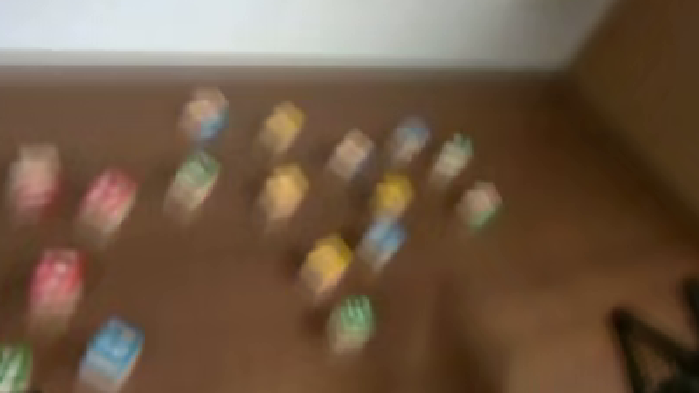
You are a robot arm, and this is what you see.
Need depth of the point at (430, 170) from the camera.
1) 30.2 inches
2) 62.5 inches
1) 30.2 inches
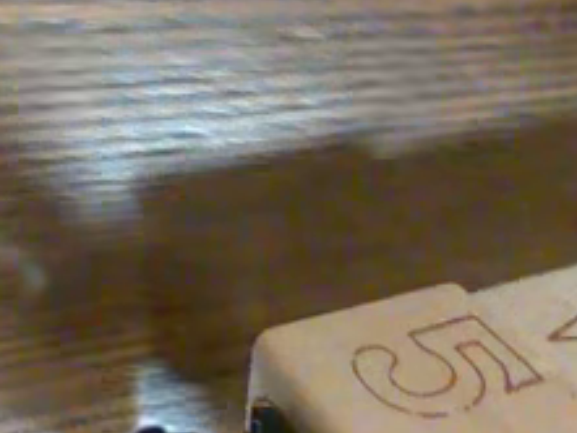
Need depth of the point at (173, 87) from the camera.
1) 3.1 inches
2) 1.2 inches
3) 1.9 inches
1) 3.1 inches
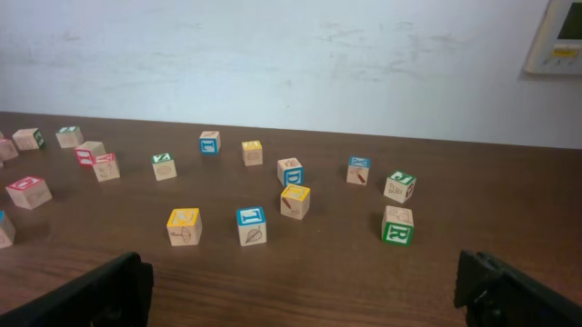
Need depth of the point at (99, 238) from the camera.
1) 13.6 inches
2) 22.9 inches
1) 13.6 inches
